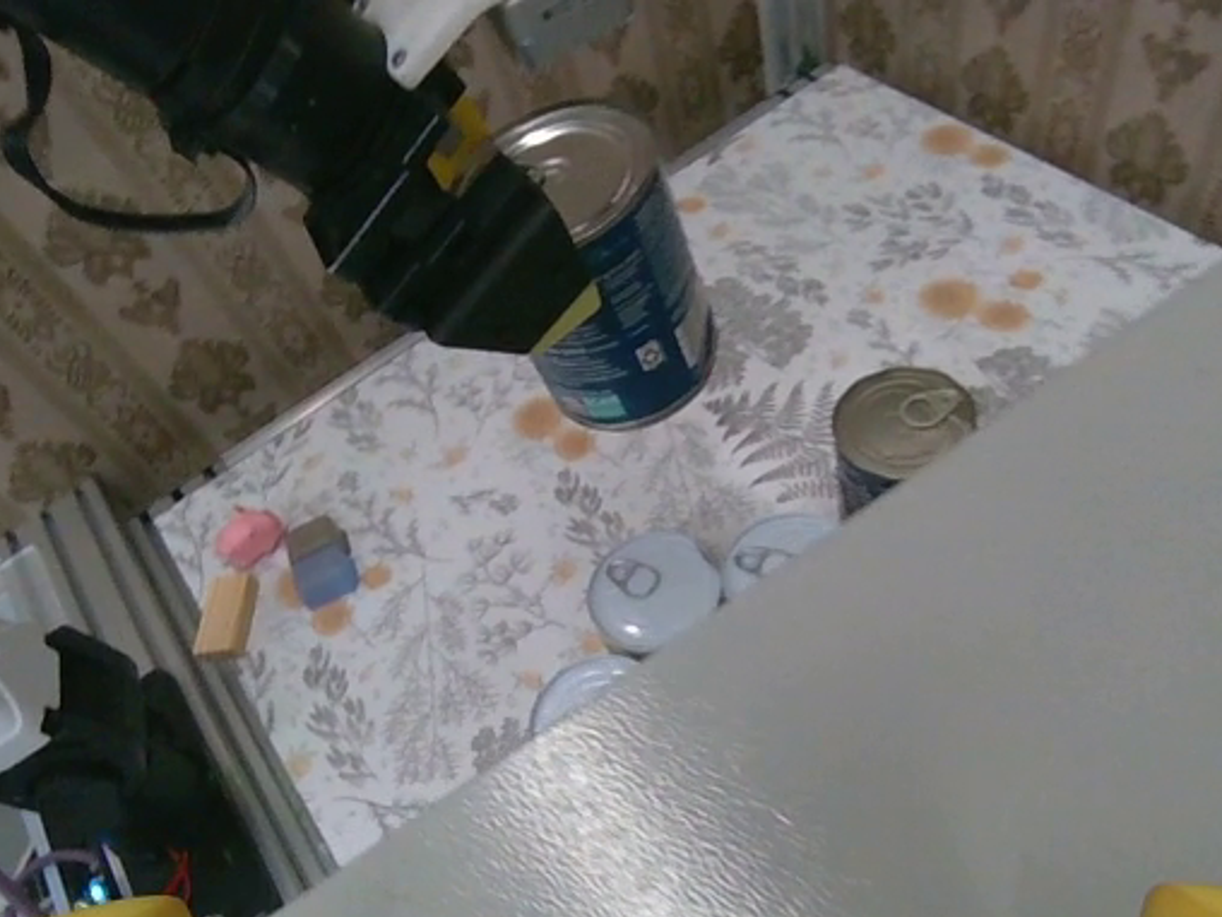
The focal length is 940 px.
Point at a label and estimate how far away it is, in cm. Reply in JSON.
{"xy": [631, 362], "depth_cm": 38.7}
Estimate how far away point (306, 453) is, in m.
0.71
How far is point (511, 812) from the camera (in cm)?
15.7
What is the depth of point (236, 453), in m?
0.77
